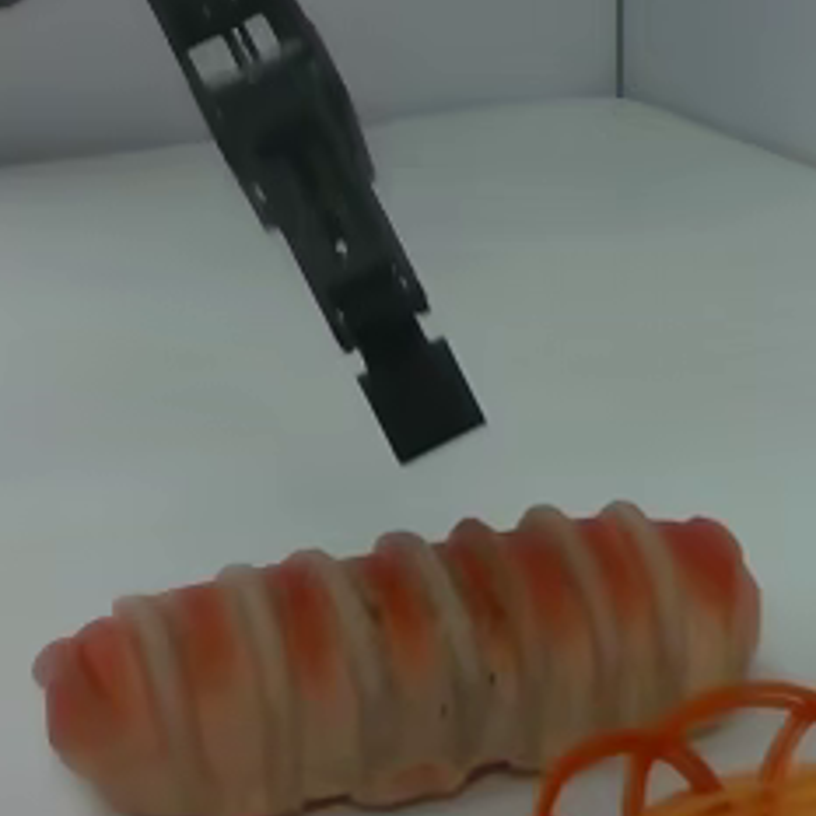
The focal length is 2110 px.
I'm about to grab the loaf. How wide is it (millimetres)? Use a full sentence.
The real width of the loaf is roughly 53 mm.
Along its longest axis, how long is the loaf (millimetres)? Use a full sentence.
Judging from the image, the loaf is about 145 mm long.
